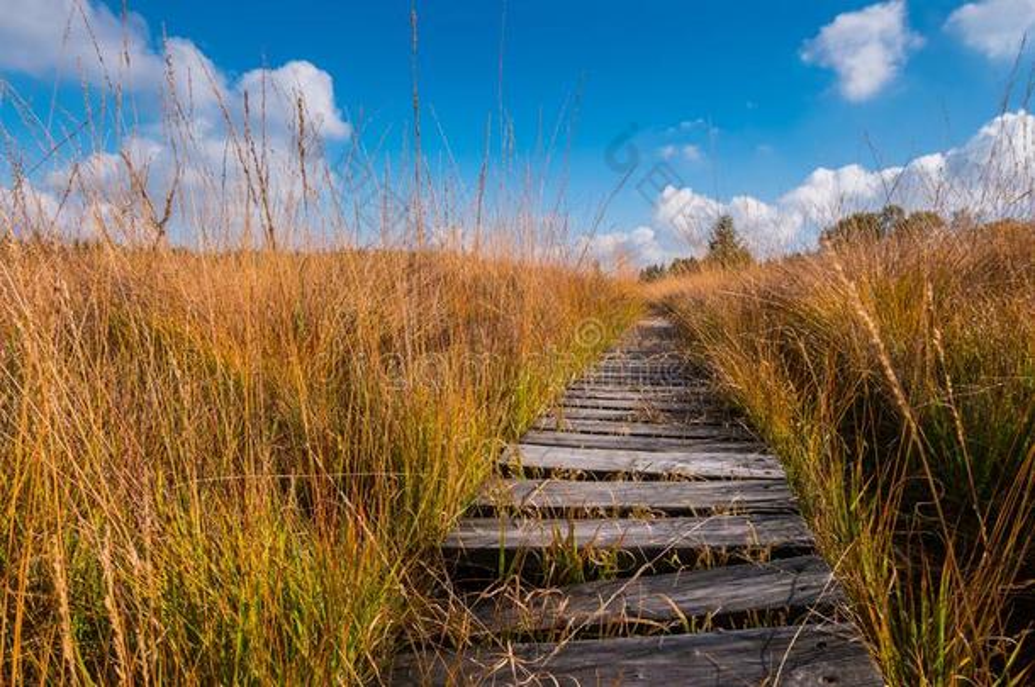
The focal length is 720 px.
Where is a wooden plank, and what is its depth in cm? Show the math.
Position in the image: (625, 535)
Endpoints: (445, 538), (811, 535)
Size in the image = √((811 − 445)² + (538 − 535)²) = 366 px
Physical size ≈ 98.0 cm
Depth = focal length × physical size / size in the image = 720 × 98.0 / 366 = 192.8 cm
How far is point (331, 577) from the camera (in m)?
1.567
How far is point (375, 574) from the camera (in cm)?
165.7
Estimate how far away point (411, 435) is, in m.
2.052
